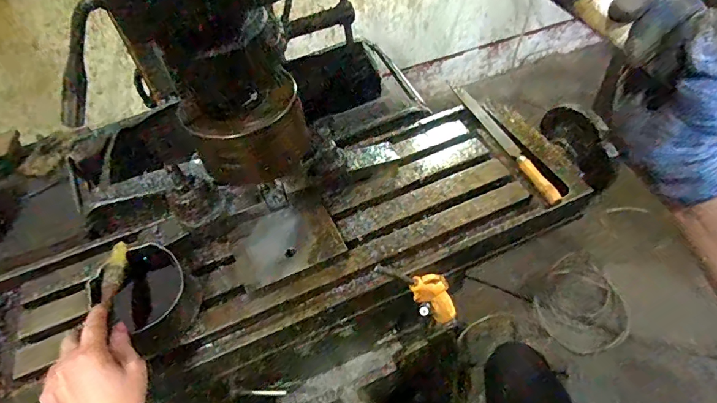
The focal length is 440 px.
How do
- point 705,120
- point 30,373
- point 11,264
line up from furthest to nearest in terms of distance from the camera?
point 11,264 → point 30,373 → point 705,120

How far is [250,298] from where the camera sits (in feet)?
1.704

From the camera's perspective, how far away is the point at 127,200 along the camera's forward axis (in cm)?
63.5

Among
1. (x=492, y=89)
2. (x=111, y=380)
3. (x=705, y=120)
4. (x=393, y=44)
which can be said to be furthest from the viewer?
(x=492, y=89)

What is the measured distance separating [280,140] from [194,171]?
0.363 ft

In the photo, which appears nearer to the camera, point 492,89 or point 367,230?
point 367,230

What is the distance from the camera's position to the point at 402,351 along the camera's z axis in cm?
65.2

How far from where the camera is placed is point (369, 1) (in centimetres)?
171.0

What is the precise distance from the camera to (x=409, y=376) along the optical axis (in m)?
0.638

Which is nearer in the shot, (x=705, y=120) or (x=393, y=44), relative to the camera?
(x=705, y=120)

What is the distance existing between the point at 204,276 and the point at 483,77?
6.275ft

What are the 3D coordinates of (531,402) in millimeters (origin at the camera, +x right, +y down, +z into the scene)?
(246, 288, 632)

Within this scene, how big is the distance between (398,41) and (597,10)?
1.702 metres

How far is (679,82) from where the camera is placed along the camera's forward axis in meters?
0.252

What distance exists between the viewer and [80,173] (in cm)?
74.4

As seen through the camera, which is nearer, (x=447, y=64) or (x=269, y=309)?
(x=269, y=309)

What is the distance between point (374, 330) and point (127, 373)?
1.114ft

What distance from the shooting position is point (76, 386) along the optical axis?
36.7cm

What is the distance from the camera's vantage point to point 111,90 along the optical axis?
158.5 centimetres

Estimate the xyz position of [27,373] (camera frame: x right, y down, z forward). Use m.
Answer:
(-0.376, 0.196, 0.504)

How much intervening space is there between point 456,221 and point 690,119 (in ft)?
1.070

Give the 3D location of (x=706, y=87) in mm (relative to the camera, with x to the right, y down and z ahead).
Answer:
(189, -62, 240)

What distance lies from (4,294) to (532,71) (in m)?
2.088
